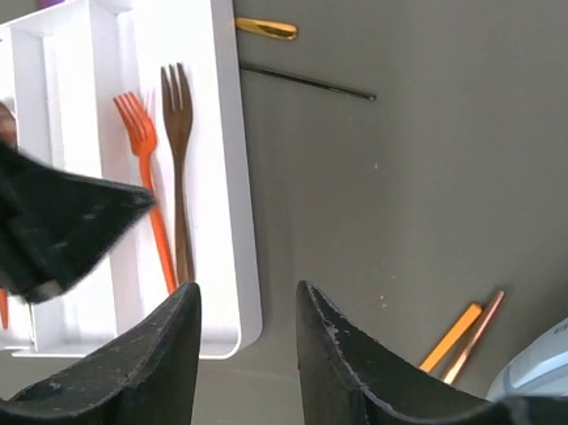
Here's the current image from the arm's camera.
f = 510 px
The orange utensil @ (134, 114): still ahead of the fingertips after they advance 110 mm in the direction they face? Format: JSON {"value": true}
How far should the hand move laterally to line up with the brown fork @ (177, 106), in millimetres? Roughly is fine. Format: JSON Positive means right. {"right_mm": -56}
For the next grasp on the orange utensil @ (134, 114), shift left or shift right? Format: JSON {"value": "left"}
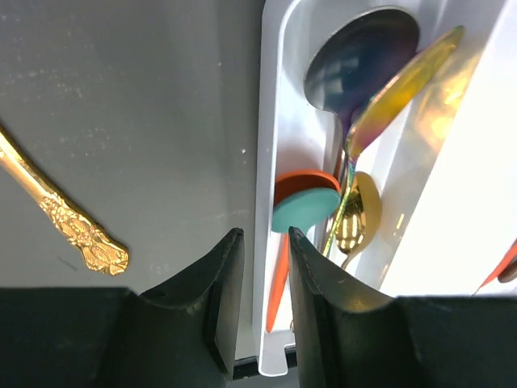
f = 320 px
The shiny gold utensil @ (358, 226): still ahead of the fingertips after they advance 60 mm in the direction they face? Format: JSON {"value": false}
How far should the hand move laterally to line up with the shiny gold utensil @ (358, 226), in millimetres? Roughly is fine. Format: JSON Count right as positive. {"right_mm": 58}
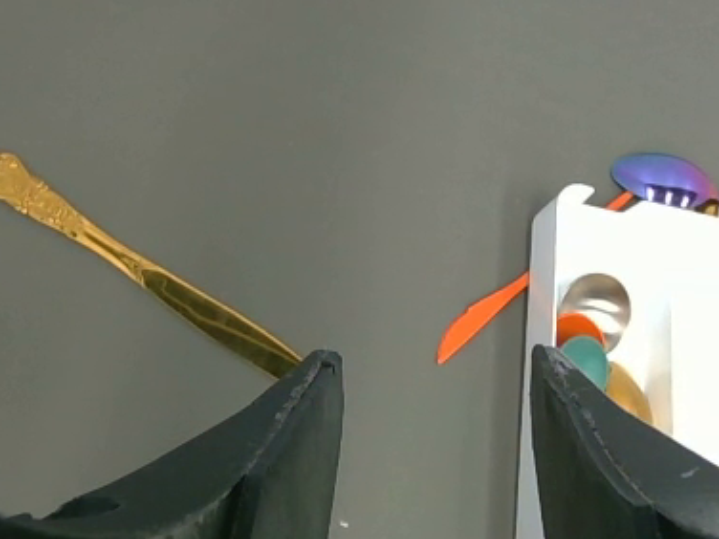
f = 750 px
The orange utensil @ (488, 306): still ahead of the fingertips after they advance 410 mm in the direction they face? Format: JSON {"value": false}
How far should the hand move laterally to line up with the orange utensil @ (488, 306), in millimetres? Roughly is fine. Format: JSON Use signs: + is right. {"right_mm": 33}
